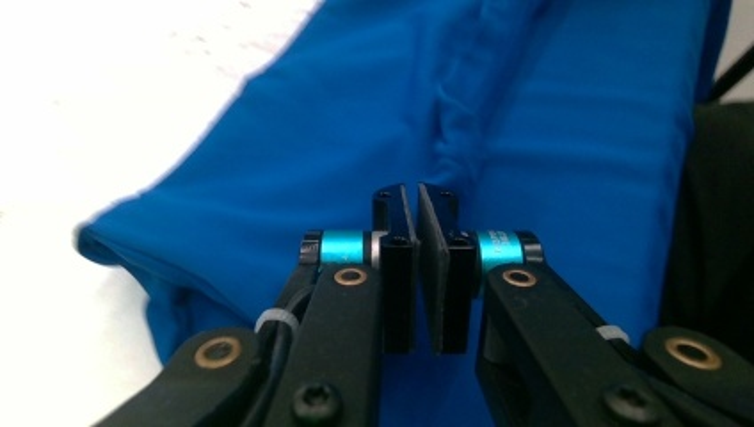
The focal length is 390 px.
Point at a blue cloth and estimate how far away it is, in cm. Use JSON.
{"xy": [511, 102], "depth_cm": 16.5}
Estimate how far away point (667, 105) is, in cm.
14.9
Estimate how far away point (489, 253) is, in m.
0.084
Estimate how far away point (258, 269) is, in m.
0.128
